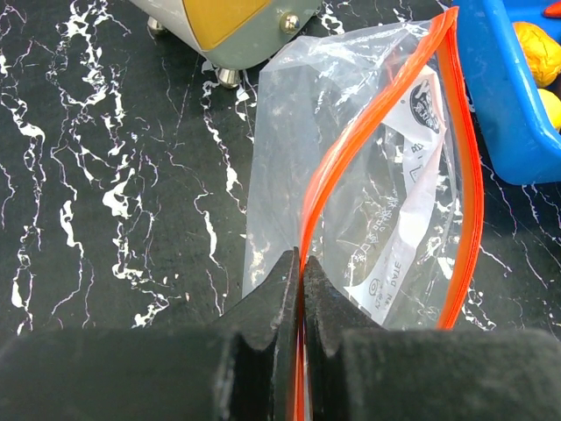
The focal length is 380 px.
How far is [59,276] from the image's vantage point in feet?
1.288

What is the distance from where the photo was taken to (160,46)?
48.7cm

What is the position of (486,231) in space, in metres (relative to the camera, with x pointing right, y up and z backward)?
(0.223, -0.022, -0.392)

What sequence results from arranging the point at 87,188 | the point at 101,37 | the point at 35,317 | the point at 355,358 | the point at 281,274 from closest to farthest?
1. the point at 355,358
2. the point at 281,274
3. the point at 35,317
4. the point at 87,188
5. the point at 101,37

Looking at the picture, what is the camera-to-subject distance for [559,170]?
33.4 centimetres

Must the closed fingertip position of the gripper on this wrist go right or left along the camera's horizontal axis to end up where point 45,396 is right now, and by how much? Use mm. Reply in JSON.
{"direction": "left", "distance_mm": 27}

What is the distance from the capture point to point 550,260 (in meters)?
0.379

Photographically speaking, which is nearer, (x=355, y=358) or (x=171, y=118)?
(x=355, y=358)

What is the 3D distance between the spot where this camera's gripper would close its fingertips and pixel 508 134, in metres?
0.311

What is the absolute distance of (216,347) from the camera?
33 mm

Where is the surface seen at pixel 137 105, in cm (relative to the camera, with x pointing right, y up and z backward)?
(-16.8, 12.3, -45.8)

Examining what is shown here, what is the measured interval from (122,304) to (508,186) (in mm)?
430

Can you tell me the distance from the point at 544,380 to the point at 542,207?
45.8 centimetres

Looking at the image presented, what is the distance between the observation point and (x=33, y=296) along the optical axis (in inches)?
15.24

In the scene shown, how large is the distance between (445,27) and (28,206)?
1.469 ft

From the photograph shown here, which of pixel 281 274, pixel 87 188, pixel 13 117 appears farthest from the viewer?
pixel 13 117

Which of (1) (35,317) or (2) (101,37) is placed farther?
(2) (101,37)

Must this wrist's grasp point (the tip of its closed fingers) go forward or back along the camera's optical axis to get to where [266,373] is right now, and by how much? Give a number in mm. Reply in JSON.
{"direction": "back", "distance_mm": 104}

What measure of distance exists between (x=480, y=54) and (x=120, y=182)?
0.413m

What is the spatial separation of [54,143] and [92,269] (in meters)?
0.159

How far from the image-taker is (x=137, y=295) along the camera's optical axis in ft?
1.259

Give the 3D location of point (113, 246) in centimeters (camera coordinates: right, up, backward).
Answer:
(-17.1, -3.8, -40.1)

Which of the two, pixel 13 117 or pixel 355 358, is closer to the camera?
pixel 355 358

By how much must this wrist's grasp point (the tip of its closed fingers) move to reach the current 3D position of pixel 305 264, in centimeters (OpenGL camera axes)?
(0.0, 0.2, 1.9)

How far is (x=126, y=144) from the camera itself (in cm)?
44.1

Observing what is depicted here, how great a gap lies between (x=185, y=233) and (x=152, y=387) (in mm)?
383

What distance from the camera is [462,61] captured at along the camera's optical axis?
0.447 meters
